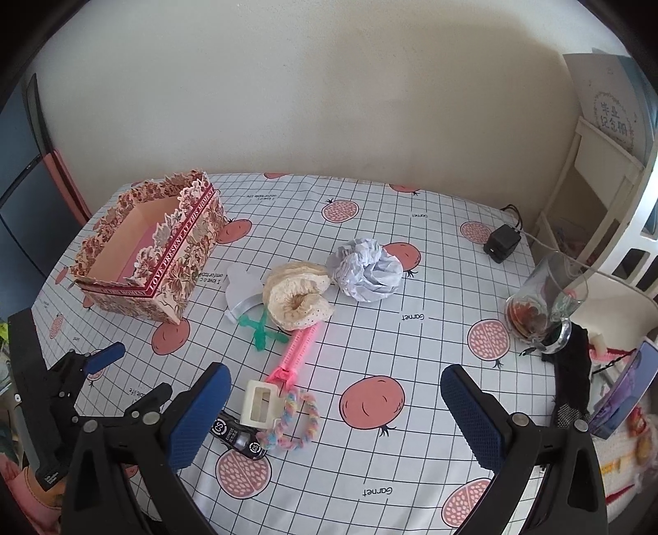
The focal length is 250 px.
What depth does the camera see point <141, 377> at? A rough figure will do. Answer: Depth: 27 centimetres.
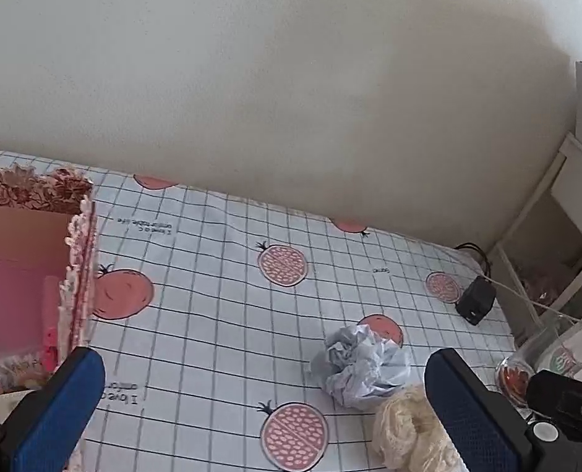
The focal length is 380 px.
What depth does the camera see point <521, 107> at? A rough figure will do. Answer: Depth: 53 centimetres.
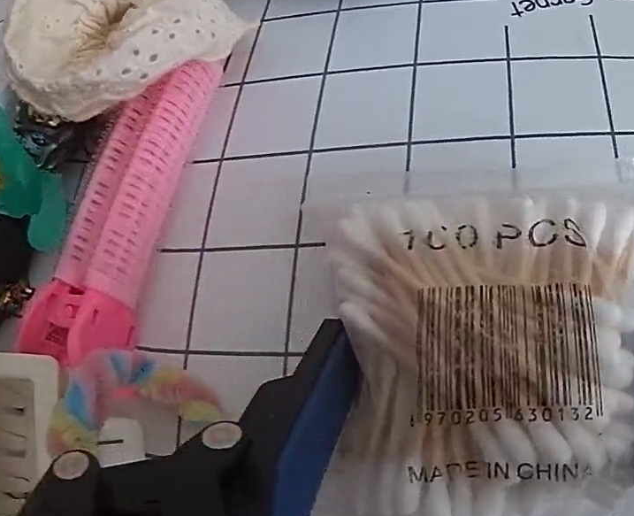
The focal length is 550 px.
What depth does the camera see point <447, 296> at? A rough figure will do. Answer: Depth: 10 centimetres.
